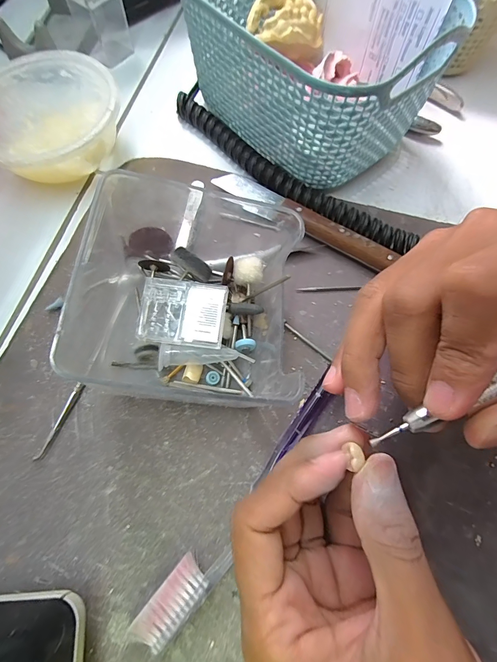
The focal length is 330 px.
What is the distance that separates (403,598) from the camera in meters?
0.106

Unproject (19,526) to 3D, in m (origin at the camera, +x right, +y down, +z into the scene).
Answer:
(-0.115, 0.098, 0.161)

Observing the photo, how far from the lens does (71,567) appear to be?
15.8 centimetres

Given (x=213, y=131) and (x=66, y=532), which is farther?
(x=213, y=131)

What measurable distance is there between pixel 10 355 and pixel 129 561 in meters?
0.135

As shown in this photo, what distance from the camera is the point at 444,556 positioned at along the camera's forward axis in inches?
6.54

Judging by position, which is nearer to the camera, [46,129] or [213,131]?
[46,129]

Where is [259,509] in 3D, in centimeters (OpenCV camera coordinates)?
(0.3, 6.5, 12.3)

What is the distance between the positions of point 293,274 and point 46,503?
0.190 m

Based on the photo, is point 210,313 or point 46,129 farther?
point 46,129

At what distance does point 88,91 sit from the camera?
0.728 ft

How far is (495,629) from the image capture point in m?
0.156

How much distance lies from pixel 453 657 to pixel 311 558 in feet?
0.182

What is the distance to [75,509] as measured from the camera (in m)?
0.166

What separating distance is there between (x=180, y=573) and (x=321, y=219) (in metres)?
0.211

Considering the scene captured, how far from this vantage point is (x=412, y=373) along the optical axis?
12.0 cm

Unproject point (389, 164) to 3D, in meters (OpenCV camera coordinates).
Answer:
(0.107, -0.128, 0.259)

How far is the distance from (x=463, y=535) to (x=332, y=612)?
0.082 meters

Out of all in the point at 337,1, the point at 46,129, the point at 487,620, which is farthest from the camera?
the point at 337,1

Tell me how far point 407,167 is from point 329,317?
0.145 meters

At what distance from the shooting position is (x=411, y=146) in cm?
26.6

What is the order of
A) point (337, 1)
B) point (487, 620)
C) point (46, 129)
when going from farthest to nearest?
1. point (337, 1)
2. point (46, 129)
3. point (487, 620)

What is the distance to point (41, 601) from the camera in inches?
5.13
